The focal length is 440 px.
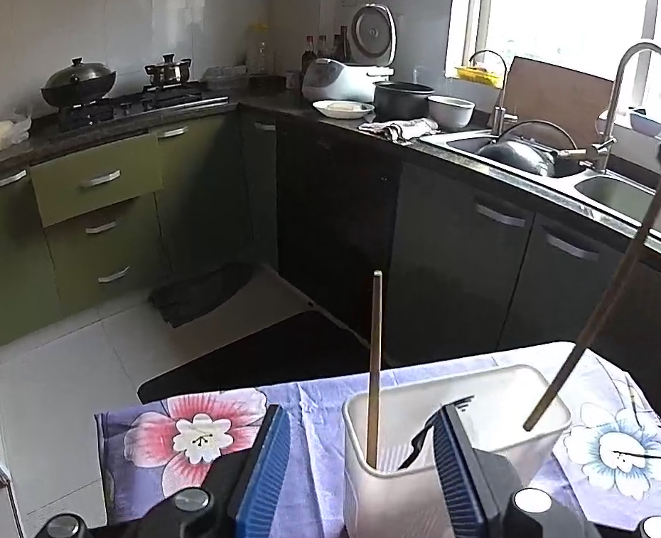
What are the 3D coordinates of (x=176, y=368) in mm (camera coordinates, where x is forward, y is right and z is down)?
(1493, -563, 349)

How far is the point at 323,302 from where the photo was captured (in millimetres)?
1685

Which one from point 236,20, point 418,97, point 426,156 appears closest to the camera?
point 426,156

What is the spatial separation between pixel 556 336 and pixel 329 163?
852 mm

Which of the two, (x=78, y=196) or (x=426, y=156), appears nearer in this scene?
(x=426, y=156)

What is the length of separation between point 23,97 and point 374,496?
6.889 ft

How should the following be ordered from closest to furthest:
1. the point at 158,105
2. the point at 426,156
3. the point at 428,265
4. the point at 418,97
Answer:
the point at 426,156
the point at 428,265
the point at 418,97
the point at 158,105

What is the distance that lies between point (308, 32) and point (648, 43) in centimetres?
156.8

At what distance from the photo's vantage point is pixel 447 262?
1117mm

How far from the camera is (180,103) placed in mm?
1645

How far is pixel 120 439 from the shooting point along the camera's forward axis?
40.8cm

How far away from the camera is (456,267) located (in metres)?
1.097

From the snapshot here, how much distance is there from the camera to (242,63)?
217.4 centimetres

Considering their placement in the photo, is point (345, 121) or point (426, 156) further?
point (345, 121)

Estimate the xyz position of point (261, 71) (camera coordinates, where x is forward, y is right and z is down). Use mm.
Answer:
(2179, -379, -1068)

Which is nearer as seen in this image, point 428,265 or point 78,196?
point 428,265

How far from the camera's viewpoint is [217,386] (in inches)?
55.95

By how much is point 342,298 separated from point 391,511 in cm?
133.9

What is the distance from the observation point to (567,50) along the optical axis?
1260mm

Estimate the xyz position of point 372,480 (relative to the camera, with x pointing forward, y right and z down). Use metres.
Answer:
(0.216, 0.022, 0.114)

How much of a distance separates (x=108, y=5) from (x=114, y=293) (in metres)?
1.339

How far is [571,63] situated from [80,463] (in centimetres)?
211.5

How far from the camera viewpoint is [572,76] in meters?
1.177
